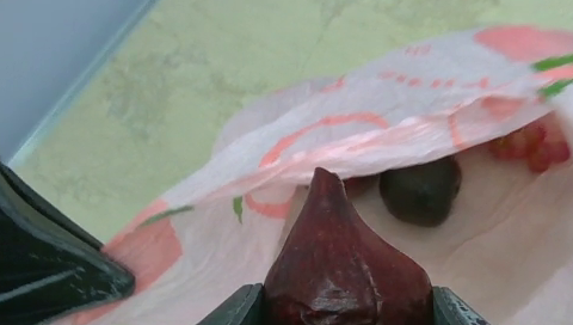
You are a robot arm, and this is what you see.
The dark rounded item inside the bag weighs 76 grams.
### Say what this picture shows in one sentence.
A gripper holds a glossy dark red object with a narrow tip in front of an open, pale patterned bag with more fruit-like items inside.

### What is the distance between the dark round fruit at x=420, y=190 and the dark red fruit at x=349, y=294, measured point to point? Reply in plain English.
Around 27.8 centimeters, point to point.

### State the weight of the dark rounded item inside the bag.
It weighs 76 grams.

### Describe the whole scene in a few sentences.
A shiny dark red, fruit-like object is held at the bottom of the view, above an open whitish bag printed with pinkish-red and green shapes. Inside the bag are a dark rounded item and a cluster of small red, grape-like pieces. The bag rests on a pale greenish surface, and a black object juts in from the left.

